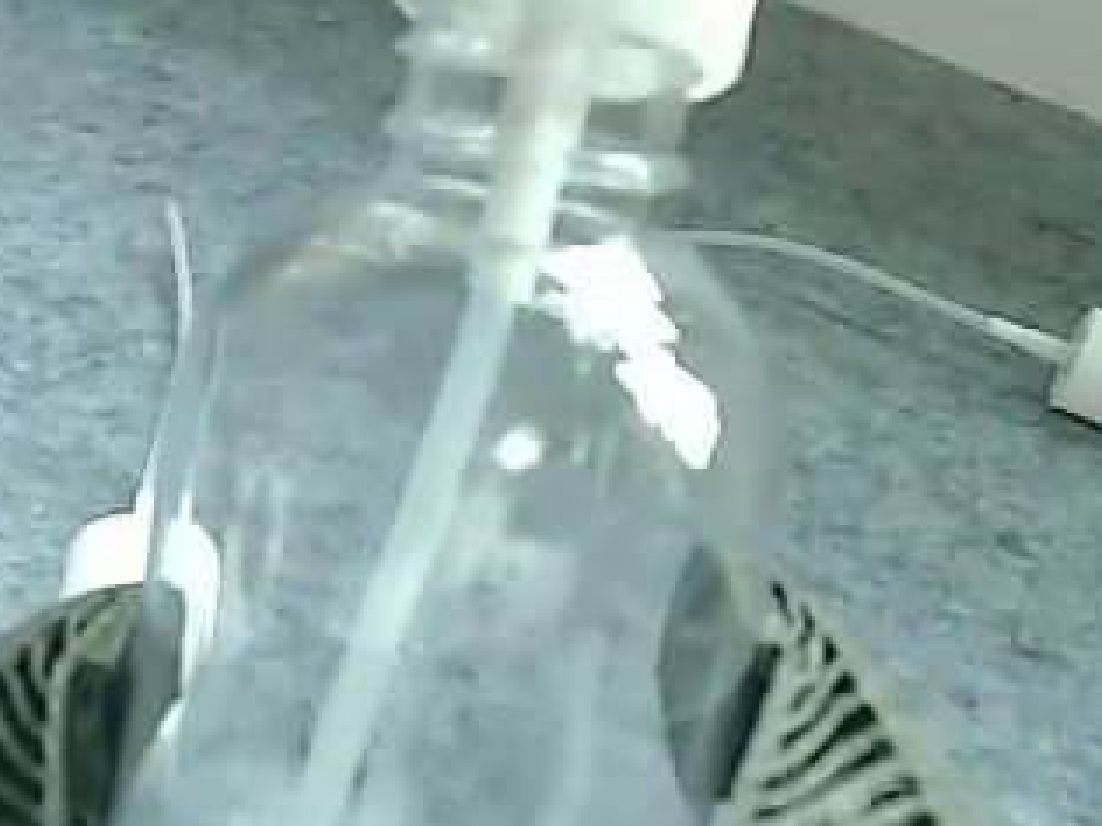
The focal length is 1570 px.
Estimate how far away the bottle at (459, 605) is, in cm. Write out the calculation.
Physical span ≈ 3.8 cm
Edge pixels: (223, 567), (751, 653)
Apparent span = √((751 − 223)² + (653 − 567)²) = 535 px
Depth = focal length × physical span ÷ apparent span = 1570 × 3.8 ÷ 535 = 11.2 cm
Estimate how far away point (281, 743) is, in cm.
11.2
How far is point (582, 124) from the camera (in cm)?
10.2
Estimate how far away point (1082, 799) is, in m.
0.259
